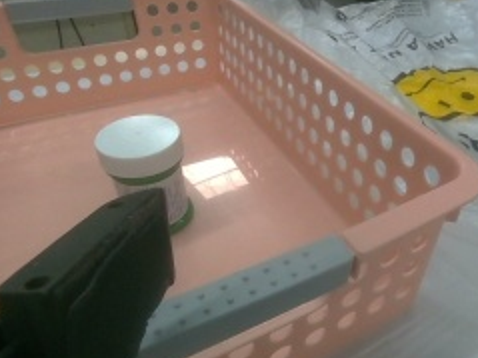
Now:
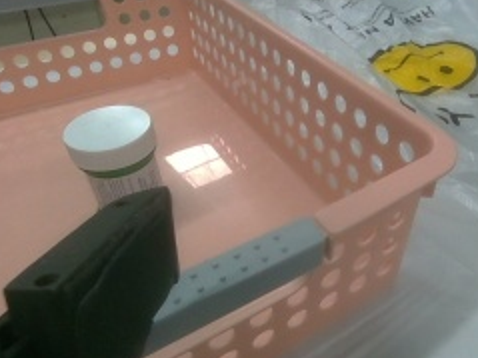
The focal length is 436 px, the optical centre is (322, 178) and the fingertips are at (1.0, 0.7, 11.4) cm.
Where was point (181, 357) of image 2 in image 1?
out of view
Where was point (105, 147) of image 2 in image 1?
[134, 154]
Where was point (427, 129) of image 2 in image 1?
[454, 154]
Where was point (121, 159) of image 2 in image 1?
[150, 167]
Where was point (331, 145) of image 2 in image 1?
[354, 164]
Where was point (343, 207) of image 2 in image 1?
[368, 227]
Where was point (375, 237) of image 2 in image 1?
[397, 259]
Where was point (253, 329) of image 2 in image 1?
[271, 344]
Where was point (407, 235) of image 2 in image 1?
[427, 258]
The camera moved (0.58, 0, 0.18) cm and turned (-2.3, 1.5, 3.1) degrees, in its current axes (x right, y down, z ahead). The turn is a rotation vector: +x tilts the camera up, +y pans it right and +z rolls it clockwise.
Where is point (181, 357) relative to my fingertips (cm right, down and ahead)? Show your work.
In image 1: out of view, so can't triangulate
Depth ≈ 13.8 cm
Right of the camera = (x - centre x) · depth / focal length = (181 - 322) · 13.8 / 436 = -4.5 cm
Down from the camera = (y - centre y) · depth / focal length = (357 - 178) · 13.8 / 436 = 5.7 cm
Offset = (right, down, depth) - fingertips = (-4.5, 5.7, 13.8) - (1.0, 0.7, 11.4) = (-5.5, 5.0, 2.4) cm
Between the fingers? no
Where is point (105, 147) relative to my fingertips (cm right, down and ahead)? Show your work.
In image 1: (134, 154)
Lens distortion: small, but the point shifts too little to triangulate reliably
Depth ≈ 19.6 cm
Right of the camera = (x - centre x) · depth / focal length = (105 - 322) · 19.6 / 436 = -9.8 cm
Down from the camera = (y - centre y) · depth / focal length = (147 - 178) · 19.6 / 436 = -1.4 cm
Offset = (right, down, depth) - fingertips = (-9.8, -1.4, 19.6) - (1.0, 0.7, 11.4) = (-10.8, -2.1, 8.2) cm
Between the fingers? no
